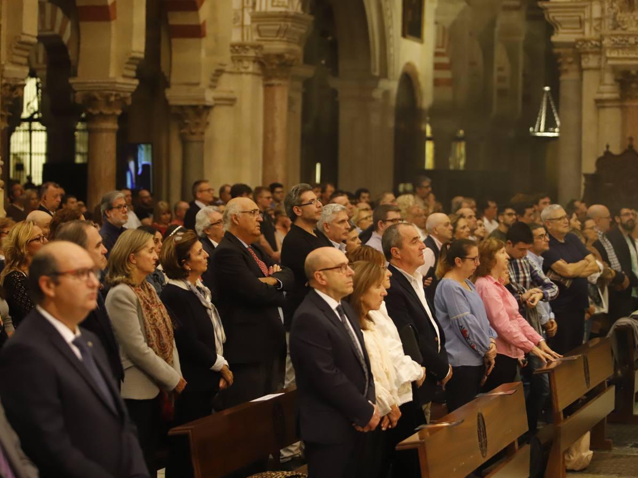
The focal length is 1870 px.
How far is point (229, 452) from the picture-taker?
8152 millimetres

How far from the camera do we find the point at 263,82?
27081 millimetres

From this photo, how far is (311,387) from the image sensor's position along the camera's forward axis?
7910 mm

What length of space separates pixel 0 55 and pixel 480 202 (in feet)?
59.2

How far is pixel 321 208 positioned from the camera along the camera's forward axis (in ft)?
37.3

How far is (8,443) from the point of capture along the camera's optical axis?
527 cm

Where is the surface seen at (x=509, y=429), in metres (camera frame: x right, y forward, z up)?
(0.98, 9.59, -0.98)

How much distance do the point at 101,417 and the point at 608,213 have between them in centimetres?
1257

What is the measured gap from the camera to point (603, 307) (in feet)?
51.2

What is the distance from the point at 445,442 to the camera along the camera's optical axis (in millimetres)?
8011

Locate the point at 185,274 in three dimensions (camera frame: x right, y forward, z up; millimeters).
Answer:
(-664, 9324, -176)

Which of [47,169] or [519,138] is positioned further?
[519,138]

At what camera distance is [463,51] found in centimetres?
3889

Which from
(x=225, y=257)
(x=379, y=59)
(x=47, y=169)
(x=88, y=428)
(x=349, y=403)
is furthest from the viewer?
(x=379, y=59)

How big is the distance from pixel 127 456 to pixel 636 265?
11593mm

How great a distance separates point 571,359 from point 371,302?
308 cm

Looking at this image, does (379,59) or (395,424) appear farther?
(379,59)

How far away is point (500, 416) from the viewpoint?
935 centimetres

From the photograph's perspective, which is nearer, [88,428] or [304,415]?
[88,428]

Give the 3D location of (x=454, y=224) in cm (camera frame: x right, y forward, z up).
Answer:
(112, 1544, 12)

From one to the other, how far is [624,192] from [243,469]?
1588 centimetres

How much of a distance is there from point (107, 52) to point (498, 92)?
19466 millimetres

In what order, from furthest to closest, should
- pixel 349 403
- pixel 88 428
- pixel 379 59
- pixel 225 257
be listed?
pixel 379 59 > pixel 225 257 > pixel 349 403 > pixel 88 428
